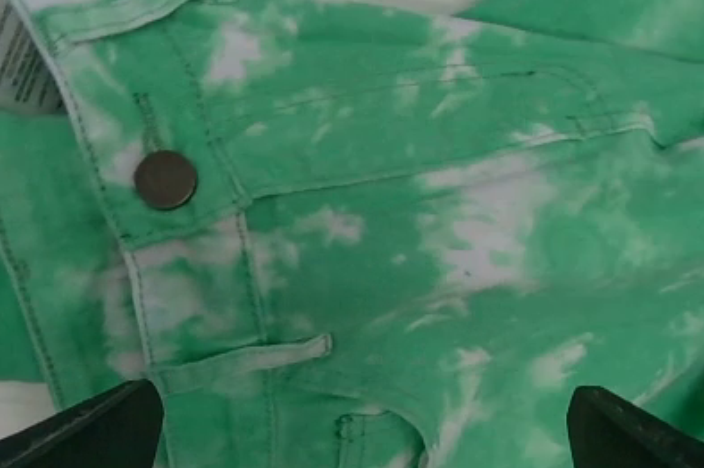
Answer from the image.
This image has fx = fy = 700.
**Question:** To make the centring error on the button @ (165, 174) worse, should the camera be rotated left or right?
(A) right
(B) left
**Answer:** (A) right

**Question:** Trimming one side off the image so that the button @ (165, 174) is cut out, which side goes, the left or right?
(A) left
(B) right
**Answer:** (A) left

